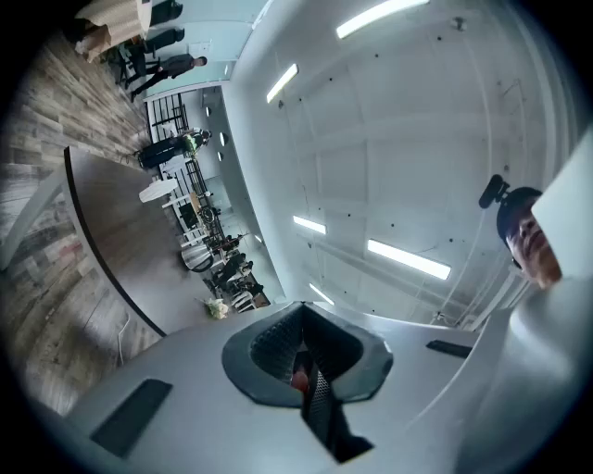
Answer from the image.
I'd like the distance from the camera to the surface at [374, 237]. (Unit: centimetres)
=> 287.3 cm
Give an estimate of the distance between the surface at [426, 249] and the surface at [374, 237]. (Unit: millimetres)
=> 1092 mm
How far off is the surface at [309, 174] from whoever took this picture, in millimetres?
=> 3756 mm
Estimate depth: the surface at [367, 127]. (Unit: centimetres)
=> 201.6 cm
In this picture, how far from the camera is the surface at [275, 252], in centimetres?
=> 527.9 cm
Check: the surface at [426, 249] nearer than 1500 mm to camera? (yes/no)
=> No
